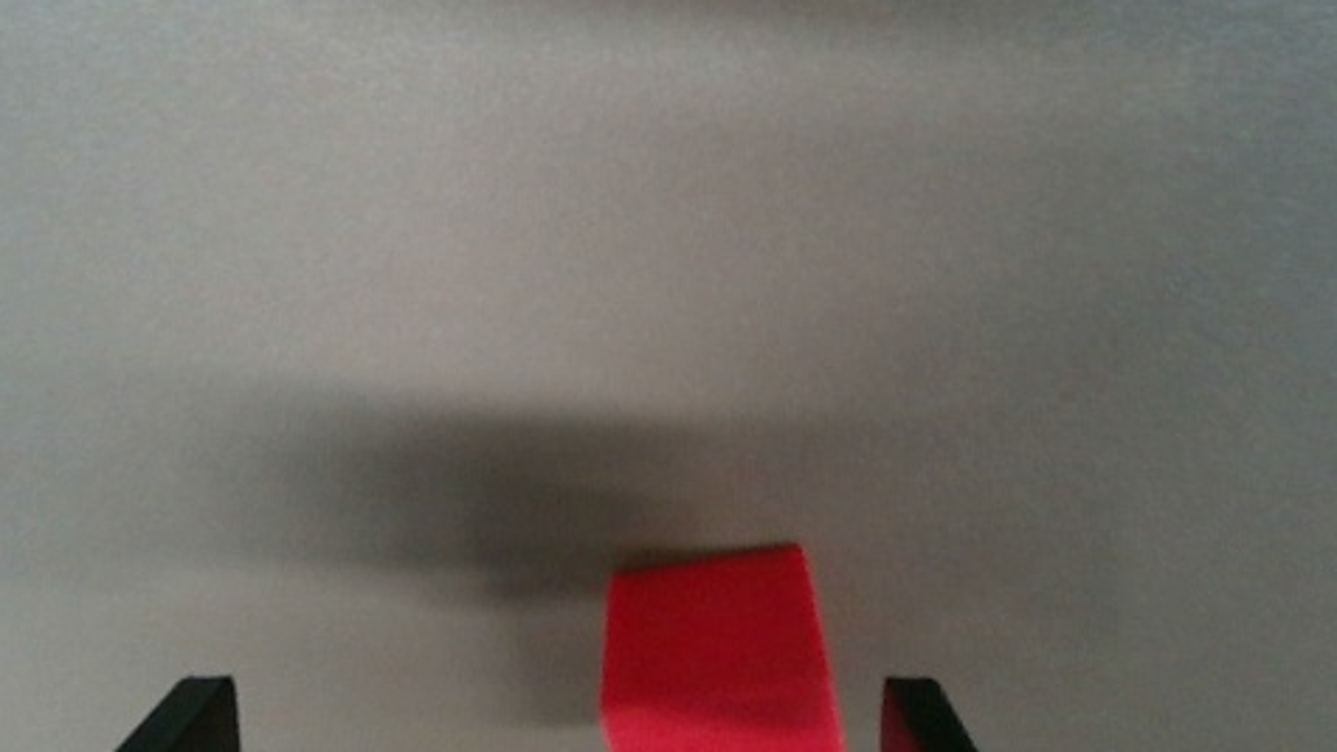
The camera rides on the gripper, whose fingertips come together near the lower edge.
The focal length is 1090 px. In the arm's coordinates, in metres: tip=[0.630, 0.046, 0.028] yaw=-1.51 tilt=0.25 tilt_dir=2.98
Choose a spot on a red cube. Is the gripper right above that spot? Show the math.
Red cube: at (730, 708)
Where the gripper would land: (583, 621)
Offset right in the image ≈ 0.026 m
Offset up in the image ≈ 0.010 m (as if seen from straight overhead; perspective puts the point's pixel below the landing spot)
Image right, in the arm's axes = (cos(yaw), sin(yaw)) = (cos(-1.51), sin(-1.51)) = (0.061, -0.998)
Image up, in the arm's axes = (-sin(yaw), cos(yaw)) = (0.998, 0.061)
Move = offset right * image right + offset up * image up = 0.026 * (0.061, -0.998) + 0.010 * (0.998, 0.061) = (0.012, -0.025) m
New position = tip + move = (0.630, 0.046) + (0.012, -0.025) = (0.642, 0.021) m
Distance to move = sqrt(0.012^2 + (-0.025)^2) = 0.028 m
Lined up (within 0.02 m)? 0.028 >= 0.02, so no
